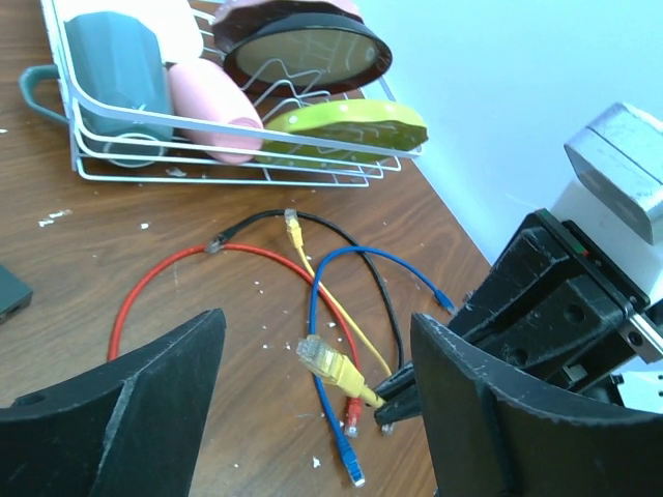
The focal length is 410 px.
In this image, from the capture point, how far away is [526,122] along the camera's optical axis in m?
0.688

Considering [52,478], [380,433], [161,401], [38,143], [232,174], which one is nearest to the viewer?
[52,478]

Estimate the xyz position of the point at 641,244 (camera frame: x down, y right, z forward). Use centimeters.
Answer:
(-0.3, 12.4, 16.3)

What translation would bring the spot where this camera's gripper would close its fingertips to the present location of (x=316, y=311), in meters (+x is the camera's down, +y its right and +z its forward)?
(0.041, -0.016, 0.301)

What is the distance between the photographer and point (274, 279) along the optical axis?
17.10 inches

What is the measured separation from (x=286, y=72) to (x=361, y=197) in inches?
7.87

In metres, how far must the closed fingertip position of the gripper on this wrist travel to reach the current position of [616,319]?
0.119

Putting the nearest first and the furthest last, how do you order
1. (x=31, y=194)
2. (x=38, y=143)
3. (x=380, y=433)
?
(x=31, y=194), (x=38, y=143), (x=380, y=433)

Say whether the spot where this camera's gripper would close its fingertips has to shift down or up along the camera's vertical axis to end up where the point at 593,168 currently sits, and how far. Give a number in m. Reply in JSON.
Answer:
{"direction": "up", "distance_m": 0.055}

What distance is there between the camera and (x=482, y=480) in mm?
77

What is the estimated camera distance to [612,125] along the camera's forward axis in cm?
14.4

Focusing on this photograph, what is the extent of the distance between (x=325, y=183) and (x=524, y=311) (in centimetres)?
38.3

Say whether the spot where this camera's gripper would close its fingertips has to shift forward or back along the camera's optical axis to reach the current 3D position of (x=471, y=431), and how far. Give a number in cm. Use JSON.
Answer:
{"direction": "back", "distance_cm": 6.6}

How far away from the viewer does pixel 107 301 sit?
0.323 meters

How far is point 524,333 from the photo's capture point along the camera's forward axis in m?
0.179

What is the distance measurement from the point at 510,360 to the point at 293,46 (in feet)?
1.346

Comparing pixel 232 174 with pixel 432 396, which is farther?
pixel 232 174

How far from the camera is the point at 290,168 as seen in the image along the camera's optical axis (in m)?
0.456

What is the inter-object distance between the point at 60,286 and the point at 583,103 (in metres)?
0.733

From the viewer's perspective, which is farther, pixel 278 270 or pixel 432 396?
pixel 278 270

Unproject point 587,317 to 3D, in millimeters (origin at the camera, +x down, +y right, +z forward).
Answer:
(26, 99, 159)

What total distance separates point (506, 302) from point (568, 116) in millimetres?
599

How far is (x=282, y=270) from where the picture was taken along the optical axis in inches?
17.59

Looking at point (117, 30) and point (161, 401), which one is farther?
point (117, 30)

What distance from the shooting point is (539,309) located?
175 mm

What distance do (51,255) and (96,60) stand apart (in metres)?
0.159

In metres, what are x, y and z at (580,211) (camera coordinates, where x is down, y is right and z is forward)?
(-0.018, 0.111, 0.183)
